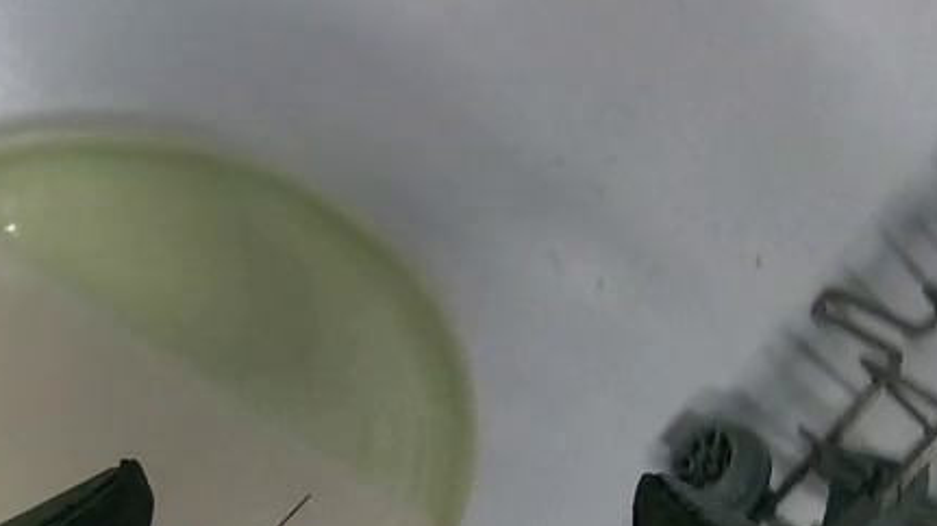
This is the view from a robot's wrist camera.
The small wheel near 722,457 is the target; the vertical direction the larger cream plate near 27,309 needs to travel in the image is down.
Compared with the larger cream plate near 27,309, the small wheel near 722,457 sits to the right in the photo.
